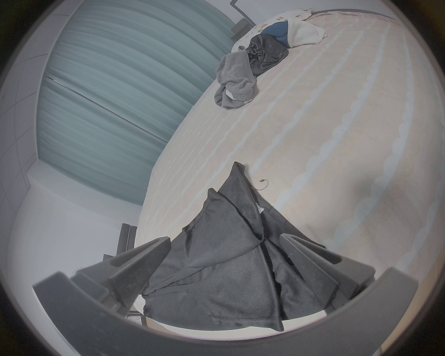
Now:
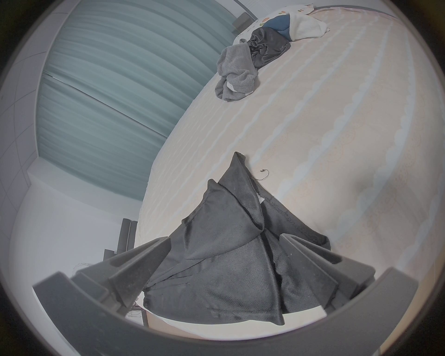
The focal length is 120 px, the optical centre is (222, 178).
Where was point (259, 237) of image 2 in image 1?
[259, 247]
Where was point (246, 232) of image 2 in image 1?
[246, 242]
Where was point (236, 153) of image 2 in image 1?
[235, 163]
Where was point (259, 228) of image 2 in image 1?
[259, 238]
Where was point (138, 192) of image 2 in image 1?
[138, 197]
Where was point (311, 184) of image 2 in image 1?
[309, 194]
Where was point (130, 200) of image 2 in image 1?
[129, 205]
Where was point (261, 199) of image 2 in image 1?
[260, 209]
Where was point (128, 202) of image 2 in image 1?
[128, 207]
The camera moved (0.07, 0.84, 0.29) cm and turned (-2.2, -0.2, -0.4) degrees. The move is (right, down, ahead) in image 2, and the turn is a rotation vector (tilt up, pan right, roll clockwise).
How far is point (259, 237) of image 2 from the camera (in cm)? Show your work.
Same point in image 1: (259, 247)
Lens distortion: too large to triangulate
Depth by eye ≈ 13.0 cm
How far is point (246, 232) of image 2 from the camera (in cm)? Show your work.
Same point in image 1: (246, 242)
Lens distortion: too large to triangulate
Depth by eye ≈ 14.0 cm
